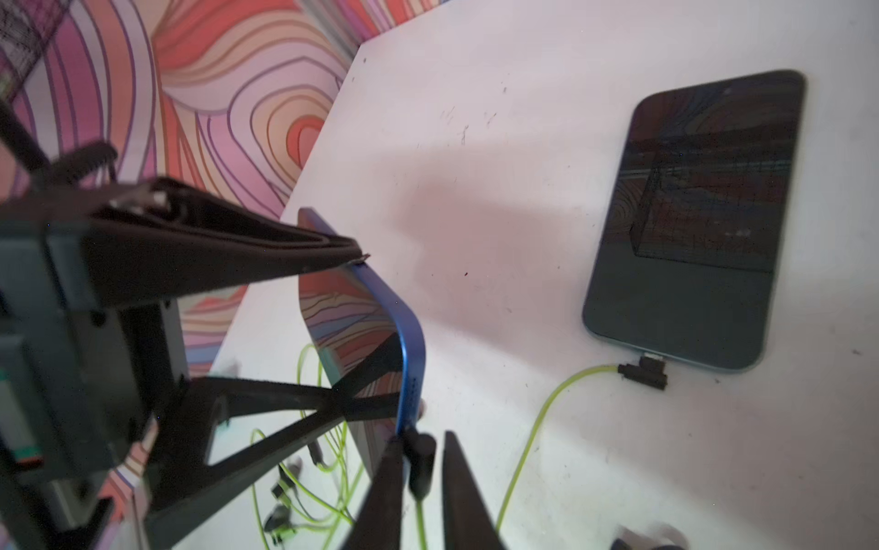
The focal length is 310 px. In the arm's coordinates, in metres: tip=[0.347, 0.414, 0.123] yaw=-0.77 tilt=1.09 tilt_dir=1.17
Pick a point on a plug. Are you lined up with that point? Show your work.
Plug: pixel (421, 466)
Going straight down, the gripper lands at: (426, 450)
Error right in the image ≈ 0.000 m
Error up in the image ≈ -0.004 m
Image right, in the arm's axes = (cos(yaw), sin(yaw)) = (cos(-0.77), sin(-0.77)) = (0.718, -0.696)
Image up, in the arm's axes = (-sin(yaw), cos(yaw)) = (0.696, 0.718)
Move = error right * image right + error up * image up = 0.000 * (0.718, -0.696) + (-0.004) * (0.696, 0.718) = (-0.003, -0.003) m
New position = tip + move = (0.347, 0.414) + (-0.003, -0.003) = (0.344, 0.411) m
Length of the move = sqrt((-0.003)^2 + (-0.003)^2) = 0.004 m
Lined up (within 0.02 m)? 0.004 < 0.02, so yes
